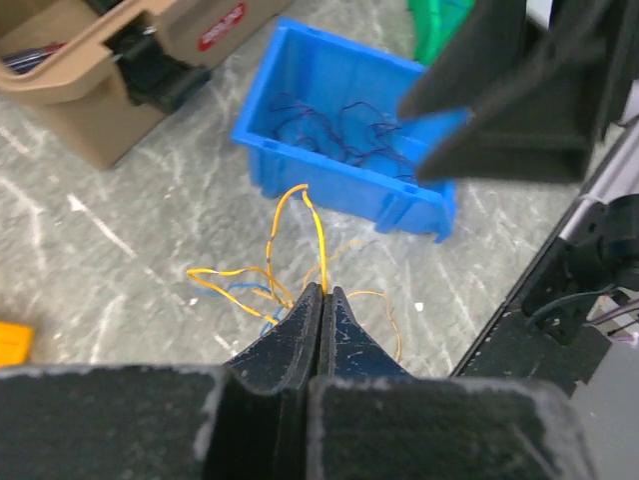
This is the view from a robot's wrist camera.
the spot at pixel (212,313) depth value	45.1 centimetres
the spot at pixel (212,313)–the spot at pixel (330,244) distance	14.8 centimetres
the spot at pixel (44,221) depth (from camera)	46.0 centimetres
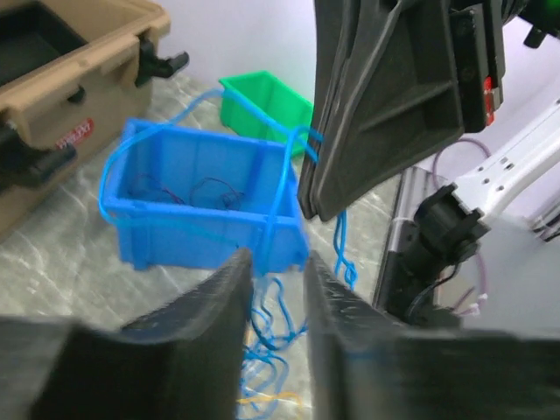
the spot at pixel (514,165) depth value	43.8 centimetres
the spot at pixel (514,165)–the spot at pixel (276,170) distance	30.3 centimetres
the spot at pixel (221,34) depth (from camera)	76.3 centimetres
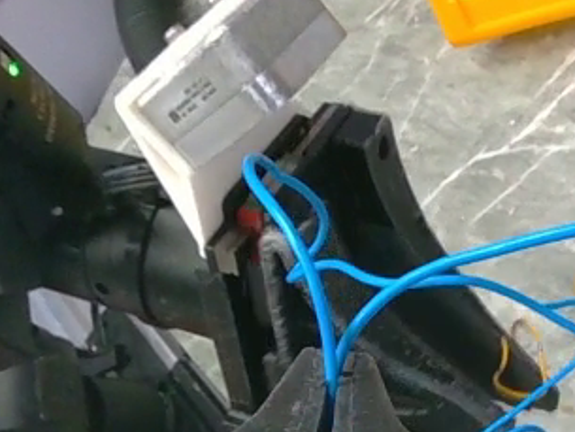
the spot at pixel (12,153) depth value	24.3 centimetres
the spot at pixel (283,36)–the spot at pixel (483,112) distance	27.3 centimetres
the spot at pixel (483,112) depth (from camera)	45.5 centimetres
